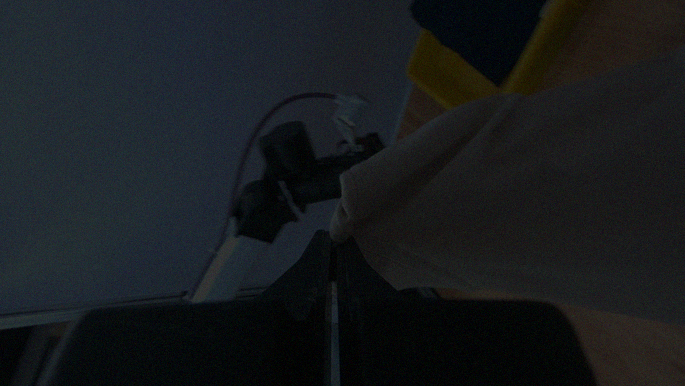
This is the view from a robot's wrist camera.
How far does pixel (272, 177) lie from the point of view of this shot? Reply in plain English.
47.3 cm.
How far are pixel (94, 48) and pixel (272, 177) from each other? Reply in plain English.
Around 40.2 cm.
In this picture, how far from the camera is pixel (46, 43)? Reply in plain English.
Pixel (46, 43) sits about 54.8 cm away.
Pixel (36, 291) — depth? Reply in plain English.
Approximately 76.8 cm.
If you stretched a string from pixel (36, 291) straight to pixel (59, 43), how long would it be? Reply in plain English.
I get 55.9 cm.
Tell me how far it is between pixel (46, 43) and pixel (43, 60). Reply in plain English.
Around 2.8 cm.
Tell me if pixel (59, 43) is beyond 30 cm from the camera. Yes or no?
yes
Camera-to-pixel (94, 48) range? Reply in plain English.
That's 57.3 cm.
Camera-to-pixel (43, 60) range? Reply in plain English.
The camera is 55.6 cm from pixel (43, 60).
